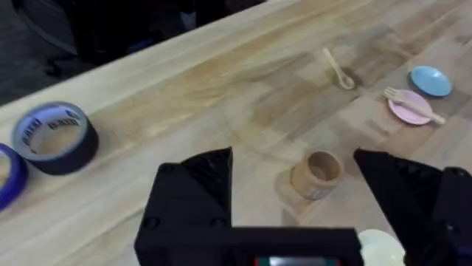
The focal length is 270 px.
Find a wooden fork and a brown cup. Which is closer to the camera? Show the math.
Wooden fork: at (392, 93), depth ≈ 51.1 cm
Brown cup: at (317, 188), depth ≈ 35.9 cm
Depths: 35.9 < 51.1
Closer to the camera: brown cup
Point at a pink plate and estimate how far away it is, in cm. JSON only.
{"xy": [414, 118], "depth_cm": 48.6}
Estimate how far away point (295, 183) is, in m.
0.395
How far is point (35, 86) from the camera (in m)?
1.480
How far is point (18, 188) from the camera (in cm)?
35.6
